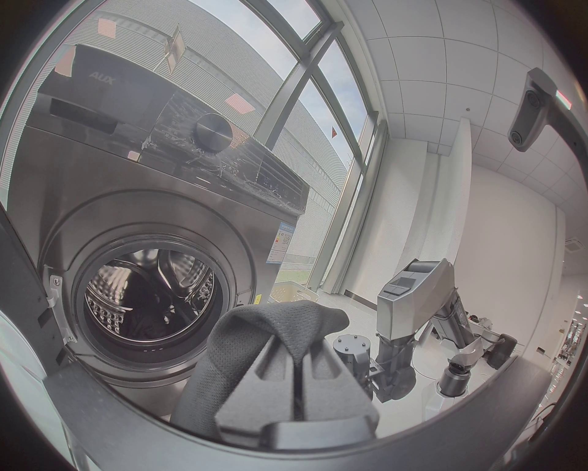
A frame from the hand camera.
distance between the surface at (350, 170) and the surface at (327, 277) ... 1.5 m
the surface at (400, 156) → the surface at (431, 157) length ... 0.5 m
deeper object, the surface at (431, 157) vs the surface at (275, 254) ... The surface at (431, 157)
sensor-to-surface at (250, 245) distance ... 0.3 m
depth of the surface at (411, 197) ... 2.0 m
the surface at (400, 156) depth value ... 2.2 m
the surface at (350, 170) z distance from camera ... 2.0 m
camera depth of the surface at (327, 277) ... 2.1 m
